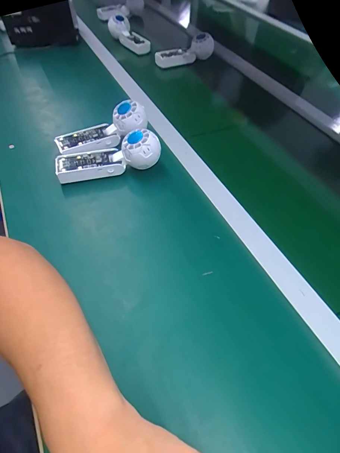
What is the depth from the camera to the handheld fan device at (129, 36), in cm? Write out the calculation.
Edges: (110, 16), (147, 54)
True size across the line of sight ≈ 16.1 cm
Apparent size = √((147 - 110)² + (54 - 16)²) = 53 px
Focal length ≈ 280 px
Depth = focal length × true size / apparent size = 280 × 16.1 / 53 = 85.1 cm
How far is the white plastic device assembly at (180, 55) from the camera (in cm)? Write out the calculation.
Edges: (158, 66), (213, 41)
True size across the line of sight ≈ 17.5 cm
Apparent size = √((213 - 158)² + (66 - 41)²) = 60 px
Depth = focal length × true size / apparent size = 280 × 17.5 / 60 = 81.7 cm
